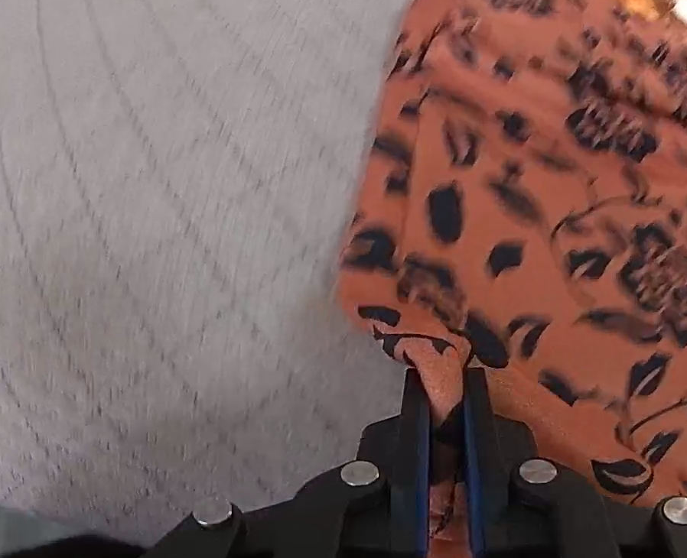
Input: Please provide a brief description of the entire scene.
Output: A black two-fingered gripper holds the edge of an orange fabric item with a dark floral and leaf pattern. The fabric lies on a pale grey surface that has a pattern of faint curved and crossing lines.
Input: Looking at this photo, is the surface at (490, 265) or the orange cloth at (600, 193) farther from where the picture was taken?
Output: the orange cloth at (600, 193)
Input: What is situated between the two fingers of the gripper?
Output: A pinched portion of patterned orange fabric
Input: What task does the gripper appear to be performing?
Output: The gripper appears to be grasping a piece of fabric in order to manipulate it, possibly to fold or move it.
